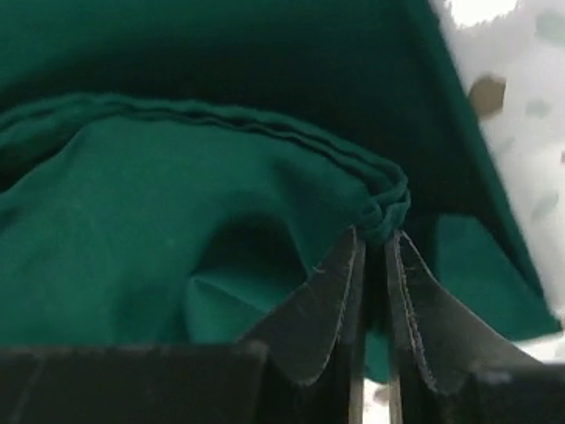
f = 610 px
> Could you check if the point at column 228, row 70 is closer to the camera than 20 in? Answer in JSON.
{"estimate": true}
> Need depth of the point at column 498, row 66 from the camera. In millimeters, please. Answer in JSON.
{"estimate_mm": 208}
